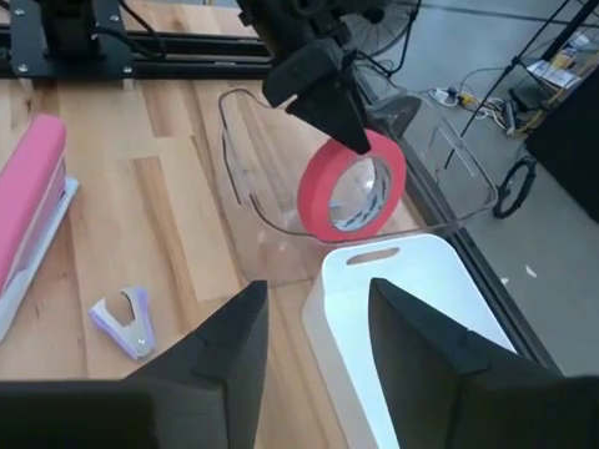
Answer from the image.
Q: Need depth of the lilac staple remover at pixel [135, 334] from the camera. Answer in m. A rough figure will do.
A: About 0.31m.
Q: camera to the spot at [33, 261] distance pls
Answer in m. A rough figure will do.
A: About 0.31m.
Q: The spot at [588, 205] vs the spot at [174, 119]: is the first one nearer the camera? Yes or no?
A: No.
Q: Tell me the distance from the viewpoint to the spot at [124, 152]. Answer in m. A rough figure will do.
A: About 0.42m.
Q: In this picture, how far from the camera is the spot at [209, 137] in m? A rough figure will do.
A: About 0.47m.
